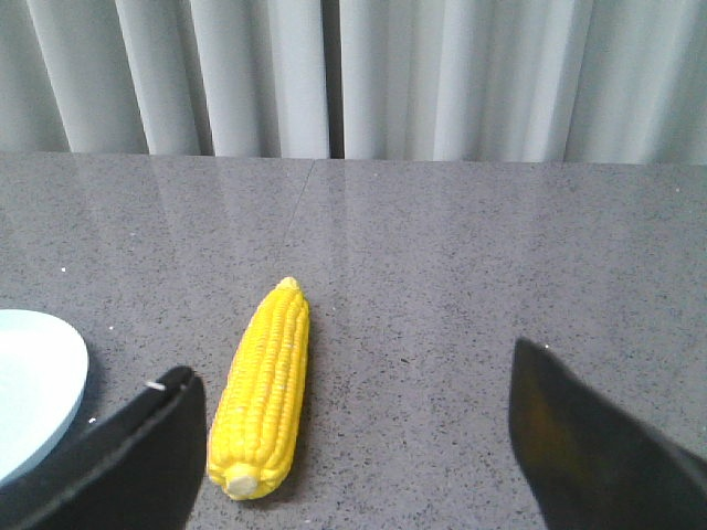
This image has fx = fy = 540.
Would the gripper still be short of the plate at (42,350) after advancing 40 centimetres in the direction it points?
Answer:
nope
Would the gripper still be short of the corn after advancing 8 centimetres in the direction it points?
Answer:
yep
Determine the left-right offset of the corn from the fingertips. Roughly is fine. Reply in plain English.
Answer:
Something like 5 centimetres left.
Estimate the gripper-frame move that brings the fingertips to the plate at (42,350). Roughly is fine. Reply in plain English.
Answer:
It's 23 centimetres left, 14 centimetres down and 25 centimetres forward.
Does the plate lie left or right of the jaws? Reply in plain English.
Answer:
The plate? left.
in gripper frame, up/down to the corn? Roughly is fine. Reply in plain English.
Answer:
About 12 centimetres down.
